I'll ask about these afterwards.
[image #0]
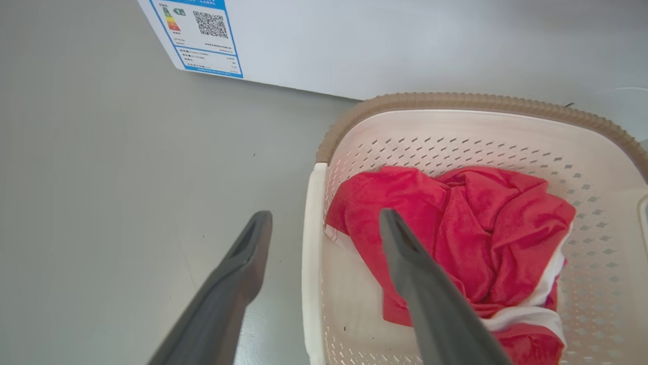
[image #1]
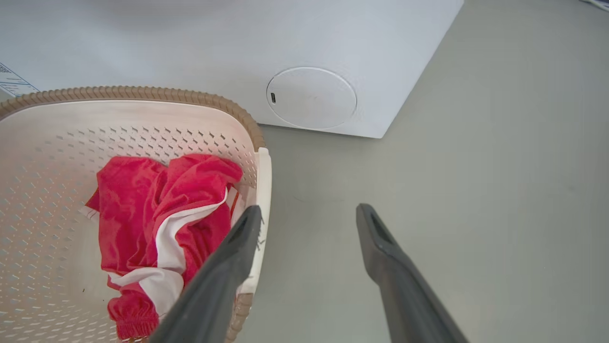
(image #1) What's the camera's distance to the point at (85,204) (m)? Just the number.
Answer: 0.302
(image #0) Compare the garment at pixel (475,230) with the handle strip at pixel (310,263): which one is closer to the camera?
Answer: handle strip
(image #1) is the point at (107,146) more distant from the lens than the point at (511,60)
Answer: No
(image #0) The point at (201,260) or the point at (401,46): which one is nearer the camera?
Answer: point at (401,46)
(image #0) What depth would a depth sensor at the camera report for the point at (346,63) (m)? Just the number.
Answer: 0.261
